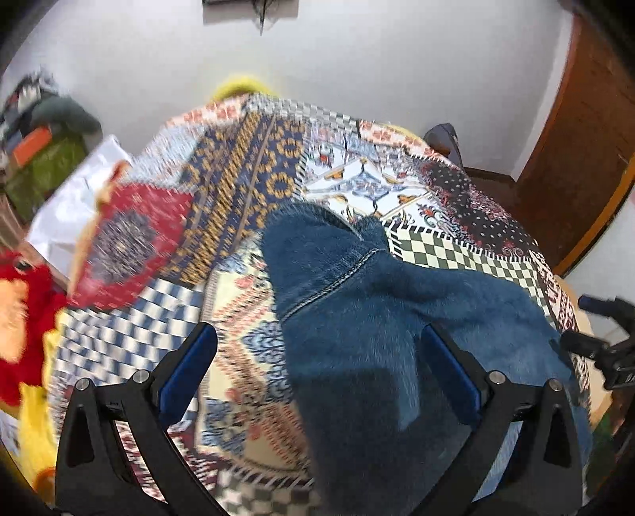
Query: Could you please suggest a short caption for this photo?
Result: Denim on a patchwork cloth
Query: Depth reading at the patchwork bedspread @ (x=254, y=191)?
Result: ~13.0 in
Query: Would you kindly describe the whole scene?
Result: A piece of blue denim clothing lies on a surface covered with a colourful patchwork-patterned cloth, with black gripper jaws with blue pads reaching in from the bottom. Assorted items, including something red and fluffy, are piled on the left. Behind are a pale wall and, to the right, a brown door.
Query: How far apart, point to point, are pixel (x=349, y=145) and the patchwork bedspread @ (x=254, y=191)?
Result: ~7.8 in
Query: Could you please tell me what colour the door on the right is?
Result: Brown
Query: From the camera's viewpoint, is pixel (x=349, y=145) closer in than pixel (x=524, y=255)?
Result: no
